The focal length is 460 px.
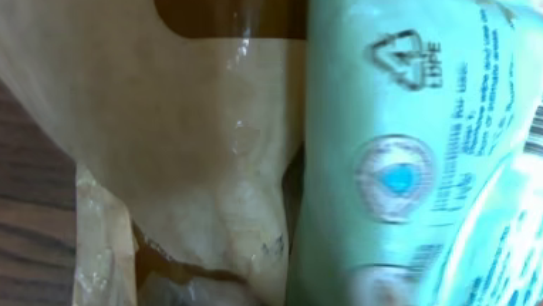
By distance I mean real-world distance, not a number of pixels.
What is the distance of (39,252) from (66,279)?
0.010m

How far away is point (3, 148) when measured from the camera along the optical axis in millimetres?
126

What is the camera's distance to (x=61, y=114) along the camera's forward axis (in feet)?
0.399

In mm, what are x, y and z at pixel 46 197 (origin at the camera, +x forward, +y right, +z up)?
(129, -59, -12)

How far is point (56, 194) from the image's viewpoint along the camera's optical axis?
0.424 feet

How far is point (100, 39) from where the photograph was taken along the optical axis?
0.117 meters

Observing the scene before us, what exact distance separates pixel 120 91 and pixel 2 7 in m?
0.032

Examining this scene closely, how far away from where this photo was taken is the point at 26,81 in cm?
12.1

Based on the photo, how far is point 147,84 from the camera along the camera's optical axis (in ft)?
0.383

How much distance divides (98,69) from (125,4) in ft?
0.055

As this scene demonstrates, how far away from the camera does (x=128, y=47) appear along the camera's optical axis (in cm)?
11.6

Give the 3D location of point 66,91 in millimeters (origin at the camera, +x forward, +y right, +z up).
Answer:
(120, -49, 15)

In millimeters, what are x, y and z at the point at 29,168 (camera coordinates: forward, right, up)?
(127, -62, -4)

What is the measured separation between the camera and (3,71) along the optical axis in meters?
0.121

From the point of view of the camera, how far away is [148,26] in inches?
4.52

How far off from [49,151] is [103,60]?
2.9cm
